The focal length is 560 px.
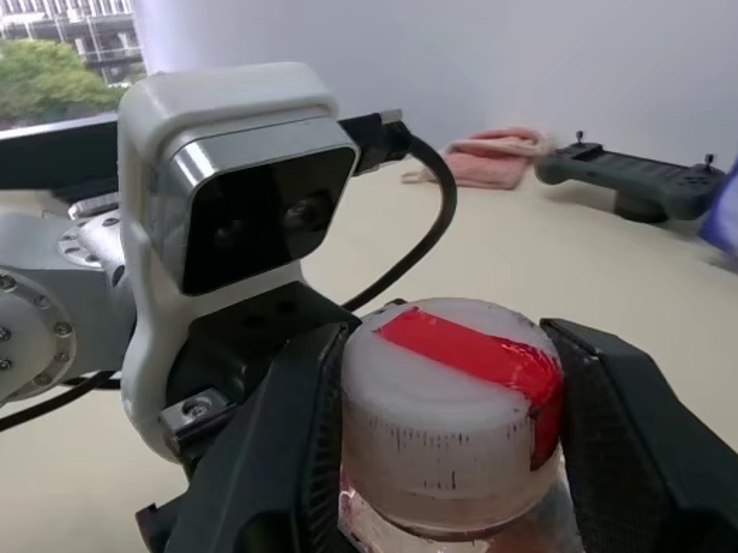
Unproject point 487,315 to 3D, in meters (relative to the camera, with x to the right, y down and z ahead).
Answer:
(0.021, 0.007, 0.097)

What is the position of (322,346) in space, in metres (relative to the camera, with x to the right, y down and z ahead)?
(-0.007, 0.010, 0.083)

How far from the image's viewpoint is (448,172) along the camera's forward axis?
0.195m

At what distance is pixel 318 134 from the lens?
126mm

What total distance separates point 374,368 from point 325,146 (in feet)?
0.190

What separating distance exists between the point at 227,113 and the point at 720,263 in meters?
0.583

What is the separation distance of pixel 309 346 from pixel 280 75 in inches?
2.98

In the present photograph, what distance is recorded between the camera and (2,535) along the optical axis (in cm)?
32.8

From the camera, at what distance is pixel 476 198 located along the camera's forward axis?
2.500 ft

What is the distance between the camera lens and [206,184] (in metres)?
0.111

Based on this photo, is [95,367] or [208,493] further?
[95,367]

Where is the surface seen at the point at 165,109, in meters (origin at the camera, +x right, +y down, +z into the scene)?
(-0.040, -0.033, 0.113)

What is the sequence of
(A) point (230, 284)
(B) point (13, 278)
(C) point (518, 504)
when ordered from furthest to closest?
(B) point (13, 278) > (A) point (230, 284) > (C) point (518, 504)

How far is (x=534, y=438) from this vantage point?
7.8cm

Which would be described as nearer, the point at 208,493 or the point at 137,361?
the point at 208,493

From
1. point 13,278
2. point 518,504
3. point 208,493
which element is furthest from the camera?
point 13,278

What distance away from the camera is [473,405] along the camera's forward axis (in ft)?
0.254

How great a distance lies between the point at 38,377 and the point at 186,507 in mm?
189

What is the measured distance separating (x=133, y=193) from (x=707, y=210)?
0.612m

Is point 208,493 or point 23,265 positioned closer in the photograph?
point 208,493

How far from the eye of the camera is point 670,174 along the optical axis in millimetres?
625

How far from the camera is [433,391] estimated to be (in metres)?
0.081

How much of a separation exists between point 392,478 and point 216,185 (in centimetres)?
6.7
